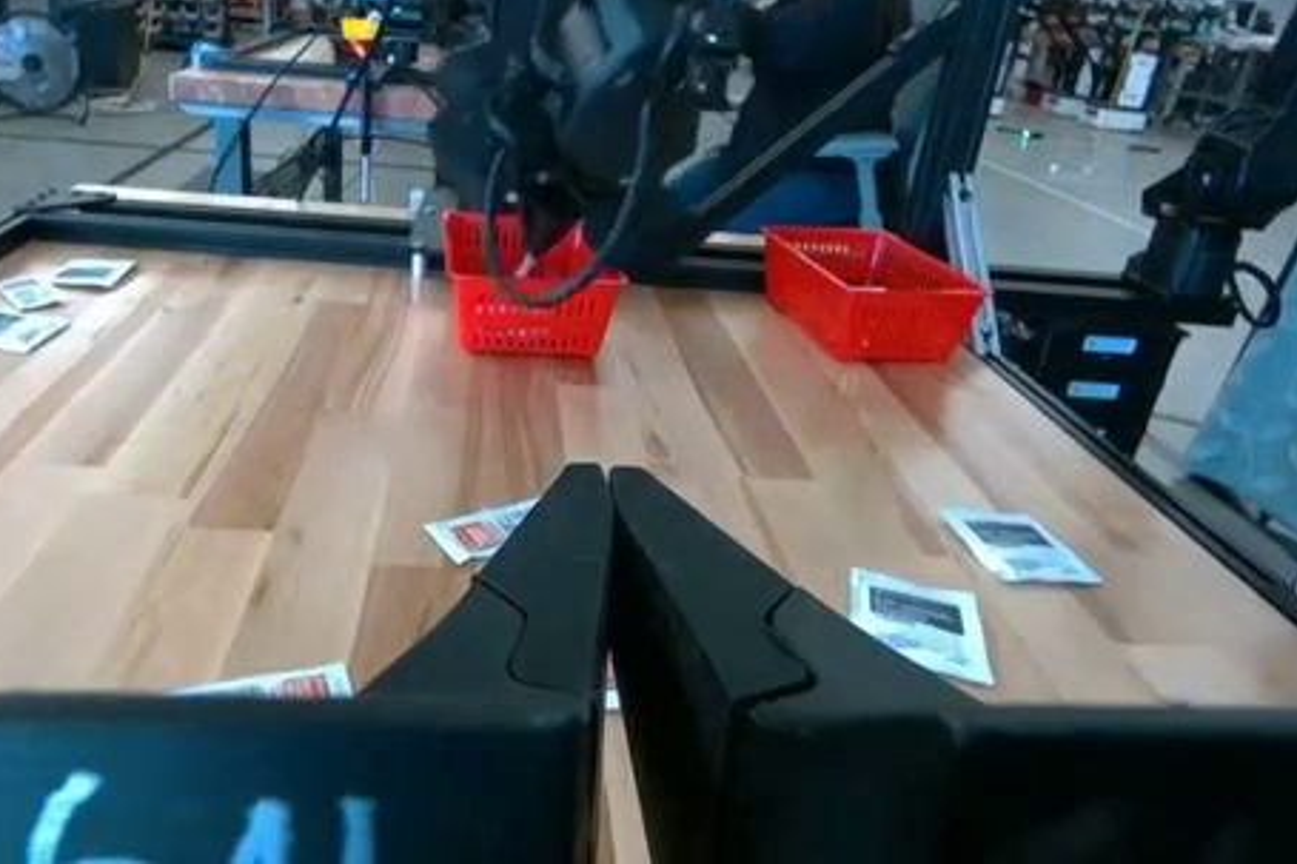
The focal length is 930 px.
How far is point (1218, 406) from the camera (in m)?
2.327
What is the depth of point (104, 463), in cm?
45.3
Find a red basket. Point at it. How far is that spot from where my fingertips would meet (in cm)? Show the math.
Where the fingertips would meet: pixel (618, 522), depth ≈ 11.0 cm
Red basket: pixel (873, 295), depth ≈ 62.6 cm
Ahead = object depth − fingertip depth = 62.6 − 11.0 = 51.6 cm
Right of the fingertips ≈ 22.1 cm
Down from the fingertips ≈ -6.4 cm
Total distance = √(ahead² + right² + down²) = √(51.6² + 22.1² + (-6.4)²) = 56.5 cm
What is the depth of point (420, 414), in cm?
52.5
